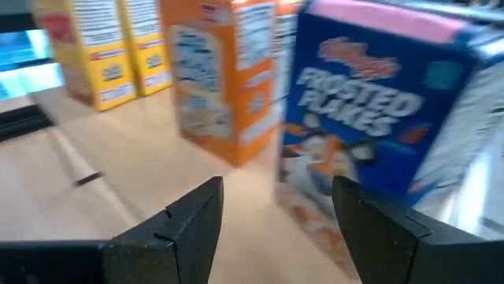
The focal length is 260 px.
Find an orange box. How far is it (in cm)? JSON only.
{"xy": [217, 31], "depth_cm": 14.9}
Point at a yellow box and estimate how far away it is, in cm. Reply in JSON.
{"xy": [79, 22], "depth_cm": 21.7}
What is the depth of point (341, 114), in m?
0.103
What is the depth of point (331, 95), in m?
0.102
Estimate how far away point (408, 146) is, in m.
0.088
